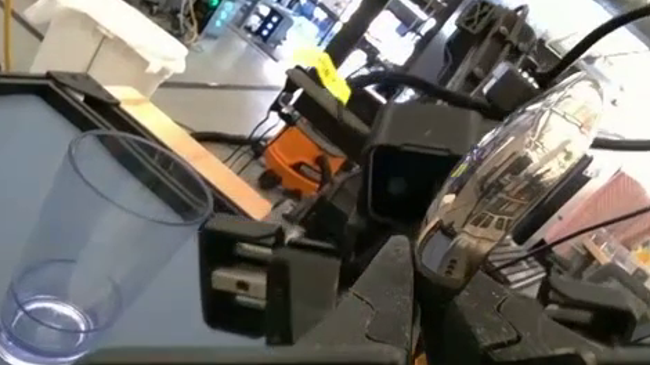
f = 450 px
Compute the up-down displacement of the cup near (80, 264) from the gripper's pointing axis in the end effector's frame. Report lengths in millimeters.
Down by 72 mm
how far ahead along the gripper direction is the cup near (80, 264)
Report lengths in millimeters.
Roughly 125 mm
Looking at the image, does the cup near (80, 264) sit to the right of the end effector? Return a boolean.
False
